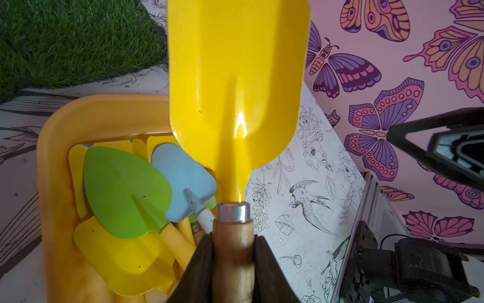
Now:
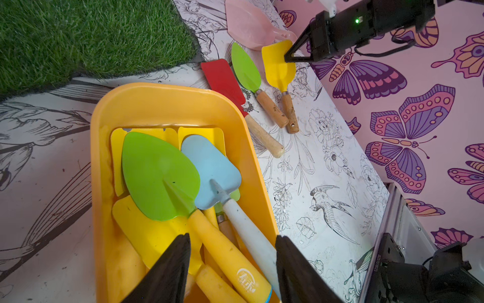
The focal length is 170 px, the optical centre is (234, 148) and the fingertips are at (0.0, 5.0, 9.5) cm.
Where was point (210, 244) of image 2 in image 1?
[181, 258]
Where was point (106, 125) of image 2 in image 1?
[61, 143]
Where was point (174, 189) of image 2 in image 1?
[143, 204]
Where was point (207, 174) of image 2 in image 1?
[179, 184]
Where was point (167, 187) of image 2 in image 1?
[136, 203]
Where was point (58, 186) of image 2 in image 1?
[10, 213]
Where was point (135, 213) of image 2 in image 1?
[101, 235]
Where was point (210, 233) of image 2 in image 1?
[181, 246]
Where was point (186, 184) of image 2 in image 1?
[157, 197]
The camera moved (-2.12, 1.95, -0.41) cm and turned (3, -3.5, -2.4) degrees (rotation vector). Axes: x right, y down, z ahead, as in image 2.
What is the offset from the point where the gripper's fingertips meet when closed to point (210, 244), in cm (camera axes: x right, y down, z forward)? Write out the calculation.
In image 1: (181, 258)
Lens distortion: small
Corrected for the turn = (181, 258) rotated by (-3, 3.5, 2.4) degrees = (186, 267)
Disparity in x = 186 - 210 = -24 px
Pixels from centre = 186 - 234 = -48 px
Depth = (focal length × move right - pixels from centre × move ahead) / disparity = (170 × (-2.12) - (-48) × (-0.41)) / (-24) = (-360.4 - 19.68) / (-24) = -380.08 / (-24) = 15.8 cm
Right of the camera ≈ -2.2 cm
Down from the camera ≈ 8.3 cm
Offset = (right, down, depth) - fingertips = (-2.2, 8.3, 15.8) - (0.0, 5.0, 9.5) = (-2.2, 3.3, 6.3) cm
Is that point where the fingertips would close? no
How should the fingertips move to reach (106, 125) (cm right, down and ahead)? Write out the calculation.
In image 1: (61, 143)
Lens distortion: small
Corrected for the turn = (61, 143) rotated by (-3, 3.5, 2.4) degrees = (81, 145)
Disparity in x = 81 - 106 = -25 px
Pixels from centre = 81 - 234 = -153 px
Depth = (focal length × move right - pixels from centre × move ahead) / disparity = (170 × (-2.12) - (-153) × (-0.41)) / (-25) = (-360.4 - 62.73) / (-25) = -423.13 / (-25) = 16.9 cm
Right of the camera ≈ -12.7 cm
Down from the camera ≈ -2.1 cm
Offset = (right, down, depth) - fingertips = (-12.7, -2.1, 16.9) - (0.0, 5.0, 9.5) = (-12.7, -7.1, 7.4) cm
Is that point where the fingertips would close? no
